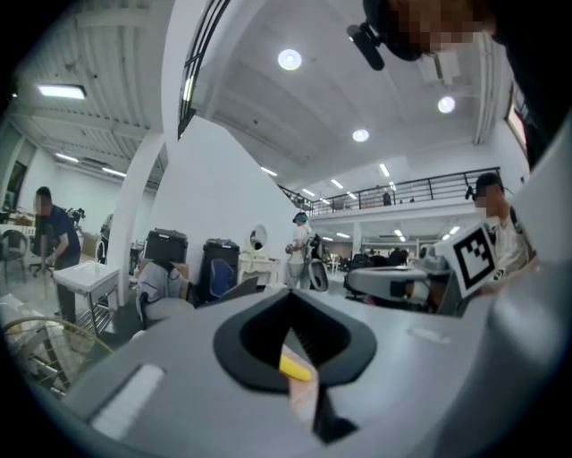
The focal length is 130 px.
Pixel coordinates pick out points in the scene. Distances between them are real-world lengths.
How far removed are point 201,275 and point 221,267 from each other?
52.8 centimetres

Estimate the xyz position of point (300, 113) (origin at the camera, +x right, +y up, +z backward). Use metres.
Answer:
(0.580, 4.326, -4.357)

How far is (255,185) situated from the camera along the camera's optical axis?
10.497 ft

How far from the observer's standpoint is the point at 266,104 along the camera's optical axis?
160.96 inches

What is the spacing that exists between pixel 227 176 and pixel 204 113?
10.423 feet

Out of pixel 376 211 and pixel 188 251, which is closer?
pixel 188 251

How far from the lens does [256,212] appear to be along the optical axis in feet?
10.403

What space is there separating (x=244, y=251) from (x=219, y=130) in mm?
2931

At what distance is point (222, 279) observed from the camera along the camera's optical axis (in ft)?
5.115

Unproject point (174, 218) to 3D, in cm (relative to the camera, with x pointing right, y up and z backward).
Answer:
(-202.5, 8.9, -203.4)

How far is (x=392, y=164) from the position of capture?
5.312m

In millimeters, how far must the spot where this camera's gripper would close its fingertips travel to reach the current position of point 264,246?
3225

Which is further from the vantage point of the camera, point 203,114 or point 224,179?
point 203,114

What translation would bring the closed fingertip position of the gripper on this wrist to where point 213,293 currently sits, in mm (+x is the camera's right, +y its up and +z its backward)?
(-875, -786, -1268)

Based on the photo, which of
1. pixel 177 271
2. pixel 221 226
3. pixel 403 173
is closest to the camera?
pixel 177 271

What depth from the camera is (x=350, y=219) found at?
16.178 feet

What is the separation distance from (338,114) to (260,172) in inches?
154.11

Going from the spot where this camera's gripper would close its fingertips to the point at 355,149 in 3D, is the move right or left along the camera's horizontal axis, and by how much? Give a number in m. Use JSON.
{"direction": "right", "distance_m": 3.268}

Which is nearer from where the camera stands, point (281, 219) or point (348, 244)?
point (281, 219)

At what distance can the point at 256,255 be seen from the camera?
3.043 m

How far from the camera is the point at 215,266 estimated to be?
152.1 cm

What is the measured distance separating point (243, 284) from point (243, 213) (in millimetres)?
2177

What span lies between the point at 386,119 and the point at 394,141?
1175 mm

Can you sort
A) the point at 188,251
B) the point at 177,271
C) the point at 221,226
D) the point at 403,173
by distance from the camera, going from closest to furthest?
1. the point at 177,271
2. the point at 188,251
3. the point at 221,226
4. the point at 403,173

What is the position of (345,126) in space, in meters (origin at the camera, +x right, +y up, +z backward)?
(2.420, 3.952, -4.491)

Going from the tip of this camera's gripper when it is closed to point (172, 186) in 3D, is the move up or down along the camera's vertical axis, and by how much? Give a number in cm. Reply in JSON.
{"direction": "up", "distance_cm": 74.7}

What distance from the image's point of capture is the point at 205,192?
7.912 ft
